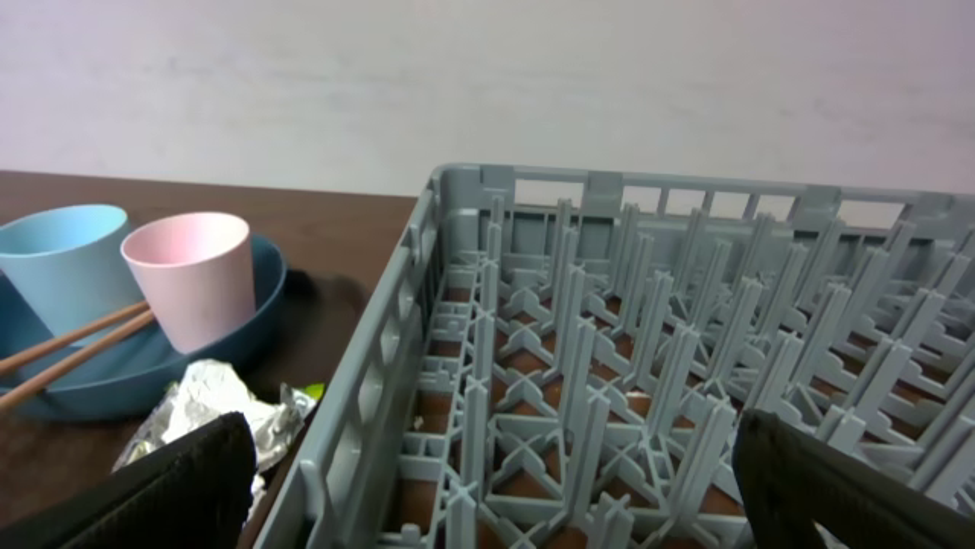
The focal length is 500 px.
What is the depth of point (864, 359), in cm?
35.8
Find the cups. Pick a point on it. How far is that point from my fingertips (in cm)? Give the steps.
Where the fingertips would meet: at (482, 454), depth ≈ 9.5 cm
Cups: at (189, 275), depth ≈ 29.7 cm
Forward = object depth − fingertip depth = 29.7 − 9.5 = 20.2 cm
Right of the fingertips ≈ -17.7 cm
Down from the fingertips ≈ -3.3 cm
Straight-line distance = √(forward² + right² + down²) = √(20.2² + (-17.7)² + (-3.3)²) = 27.1 cm
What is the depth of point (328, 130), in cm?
57.5
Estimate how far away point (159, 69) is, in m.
0.559
